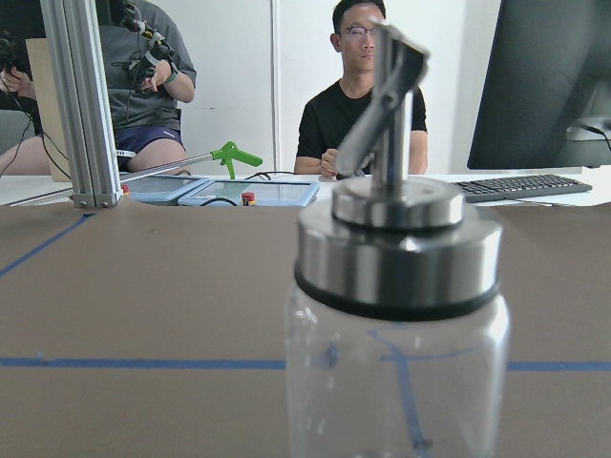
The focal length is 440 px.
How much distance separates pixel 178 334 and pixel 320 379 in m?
0.204

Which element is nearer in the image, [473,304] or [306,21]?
[473,304]

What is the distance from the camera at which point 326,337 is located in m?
0.184

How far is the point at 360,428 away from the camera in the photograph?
0.186m

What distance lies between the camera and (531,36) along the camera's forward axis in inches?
27.53

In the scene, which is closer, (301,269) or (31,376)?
(301,269)

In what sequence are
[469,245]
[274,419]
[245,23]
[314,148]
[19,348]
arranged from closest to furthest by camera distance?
[469,245], [274,419], [19,348], [314,148], [245,23]

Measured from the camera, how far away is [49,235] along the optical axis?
0.573 meters

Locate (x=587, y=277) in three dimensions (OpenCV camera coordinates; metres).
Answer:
(0.291, 0.052, 0.457)

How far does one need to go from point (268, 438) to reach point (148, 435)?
0.071 metres

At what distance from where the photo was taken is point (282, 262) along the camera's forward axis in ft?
1.615

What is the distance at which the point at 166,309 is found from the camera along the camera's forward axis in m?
0.397

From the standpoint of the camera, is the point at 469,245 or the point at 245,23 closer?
the point at 469,245

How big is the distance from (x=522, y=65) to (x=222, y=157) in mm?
780

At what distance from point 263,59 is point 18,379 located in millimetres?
2323

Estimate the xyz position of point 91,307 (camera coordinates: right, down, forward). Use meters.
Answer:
(-0.195, 0.073, 0.399)

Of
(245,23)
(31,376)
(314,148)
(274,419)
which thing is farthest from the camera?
(245,23)

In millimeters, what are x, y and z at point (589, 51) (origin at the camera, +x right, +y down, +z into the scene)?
(470, -294, 730)

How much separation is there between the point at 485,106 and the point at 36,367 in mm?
716

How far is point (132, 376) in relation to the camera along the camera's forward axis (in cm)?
30.9

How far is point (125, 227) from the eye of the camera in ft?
1.979

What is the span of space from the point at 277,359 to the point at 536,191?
1.000 meters

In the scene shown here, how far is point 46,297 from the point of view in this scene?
1.372 ft
